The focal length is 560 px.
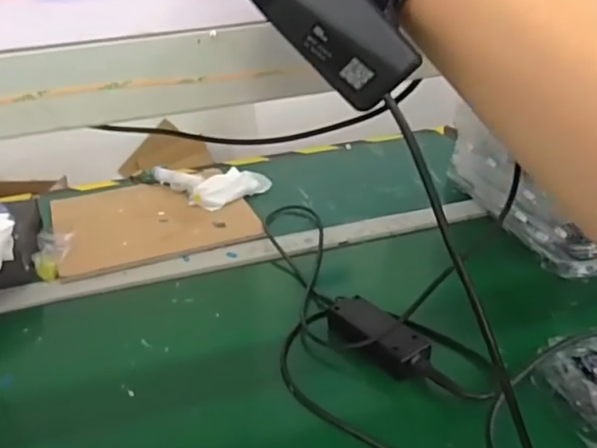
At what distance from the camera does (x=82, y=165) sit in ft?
6.296

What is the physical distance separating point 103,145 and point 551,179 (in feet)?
6.253

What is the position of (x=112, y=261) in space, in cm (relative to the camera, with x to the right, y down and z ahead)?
(-28.4, 5.7, 81.9)

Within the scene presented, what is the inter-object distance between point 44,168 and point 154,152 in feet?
1.304

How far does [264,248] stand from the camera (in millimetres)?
858

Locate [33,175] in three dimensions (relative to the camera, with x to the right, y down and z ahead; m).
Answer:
(-0.946, -0.172, 1.855)

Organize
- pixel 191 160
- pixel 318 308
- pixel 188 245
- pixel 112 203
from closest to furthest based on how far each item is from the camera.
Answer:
pixel 318 308, pixel 188 245, pixel 112 203, pixel 191 160

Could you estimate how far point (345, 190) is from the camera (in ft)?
3.533

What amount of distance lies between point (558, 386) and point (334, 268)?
0.327 m

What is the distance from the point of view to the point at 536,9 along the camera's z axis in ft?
0.692

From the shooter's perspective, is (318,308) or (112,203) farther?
(112,203)

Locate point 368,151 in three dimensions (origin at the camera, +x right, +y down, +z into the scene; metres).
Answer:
(0.137, -0.153, 1.179)

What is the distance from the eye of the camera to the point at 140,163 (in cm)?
197.6

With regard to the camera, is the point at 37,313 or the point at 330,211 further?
the point at 330,211

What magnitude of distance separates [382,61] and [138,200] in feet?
2.681

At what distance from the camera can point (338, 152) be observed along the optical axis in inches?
46.73

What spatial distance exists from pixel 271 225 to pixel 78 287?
12.69 inches

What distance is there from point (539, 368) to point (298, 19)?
567mm

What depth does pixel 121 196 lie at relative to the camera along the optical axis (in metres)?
0.974

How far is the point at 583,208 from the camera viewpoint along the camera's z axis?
0.727 ft

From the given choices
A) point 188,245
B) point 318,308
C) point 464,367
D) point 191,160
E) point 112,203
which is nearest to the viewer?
point 464,367

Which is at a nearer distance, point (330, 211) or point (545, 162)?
point (545, 162)

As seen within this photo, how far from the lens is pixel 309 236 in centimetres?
89.2
